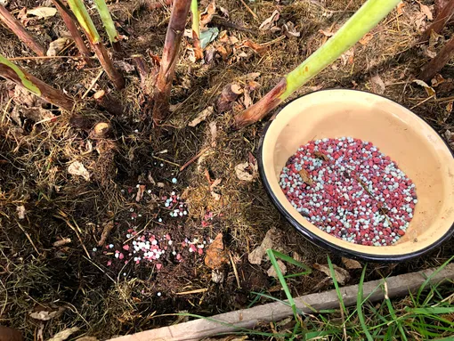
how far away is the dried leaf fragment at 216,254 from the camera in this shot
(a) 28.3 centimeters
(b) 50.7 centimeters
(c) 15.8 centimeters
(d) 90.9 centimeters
(b) 50.7 centimeters

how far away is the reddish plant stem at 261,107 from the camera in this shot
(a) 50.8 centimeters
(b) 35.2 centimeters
(a) 50.8 centimeters

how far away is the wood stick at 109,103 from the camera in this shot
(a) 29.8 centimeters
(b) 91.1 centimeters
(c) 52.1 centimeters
(c) 52.1 centimeters

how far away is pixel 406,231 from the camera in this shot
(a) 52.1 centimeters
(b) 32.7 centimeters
(a) 52.1 centimeters

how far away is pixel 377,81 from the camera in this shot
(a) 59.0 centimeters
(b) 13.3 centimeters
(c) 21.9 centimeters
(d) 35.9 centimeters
(a) 59.0 centimeters

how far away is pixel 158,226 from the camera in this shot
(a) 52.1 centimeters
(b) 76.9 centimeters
(a) 52.1 centimeters

